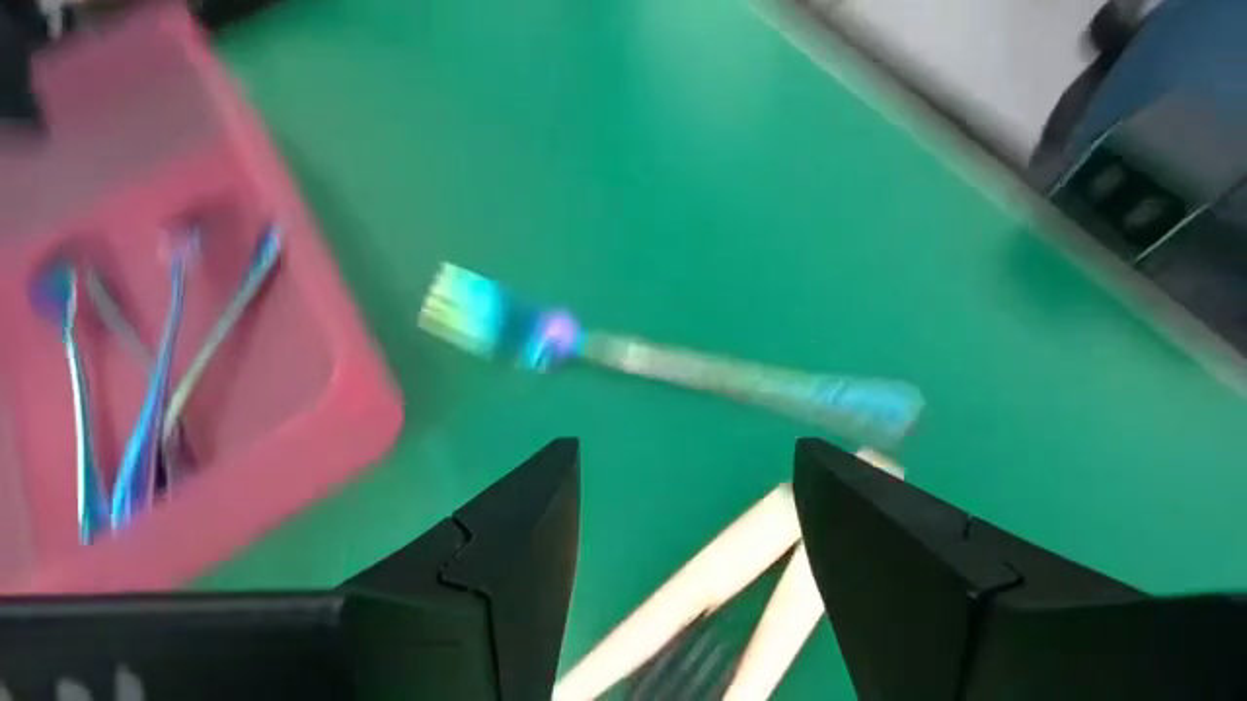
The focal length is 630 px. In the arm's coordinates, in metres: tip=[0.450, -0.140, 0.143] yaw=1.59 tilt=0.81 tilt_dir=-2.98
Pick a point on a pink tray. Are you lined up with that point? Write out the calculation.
Pink tray: pixel (293, 374)
Going straight down, the gripper lands at: (714, 565)
Offset right in the image ≈ -0.185 m
Offset up in the image ≈ 0.088 m
Image right, in the arm's axes = (cos(yaw), sin(yaw)) = (cos(1.59), sin(1.59)) = (-0.019, 1.000)
Image up, in the arm's axes = (-sin(yaw), cos(yaw)) = (-1.000, -0.019)
Move = offset right × image right + offset up × image up = -0.185 × (-0.019, 1.000) + 0.088 × (-1.000, -0.019) = (-0.084, -0.187) m
Goal = tip + move = (0.450, -0.140) + (-0.084, -0.187) = (0.366, -0.327) m
Length of the move = √((-0.084)² + (-0.187)²) = 0.205 m
Lined up (within 0.02 m)? 0.205 ≥ 0.02, so no
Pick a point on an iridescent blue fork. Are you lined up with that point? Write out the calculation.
Iridescent blue fork: pixel (663, 359)
Going straight down, the gripper lands at: (714, 565)
Offset right in the image ≈ -0.016 m
Offset up in the image ≈ 0.085 m
Image right, in the arm's axes = (cos(yaw), sin(yaw)) = (cos(1.59), sin(1.59)) = (-0.019, 1.000)
Image up, in the arm's axes = (-sin(yaw), cos(yaw)) = (-1.000, -0.019)
Move = offset right × image right + offset up × image up = -0.016 × (-0.019, 1.000) + 0.085 × (-1.000, -0.019) = (-0.085, -0.018) m
Goal = tip + move = (0.450, -0.140) + (-0.085, -0.018) = (0.365, -0.158) m
Length of the move = √((-0.085)² + (-0.018)²) = 0.087 m
Lined up (within 0.02 m)? 0.087 ≥ 0.02, so no
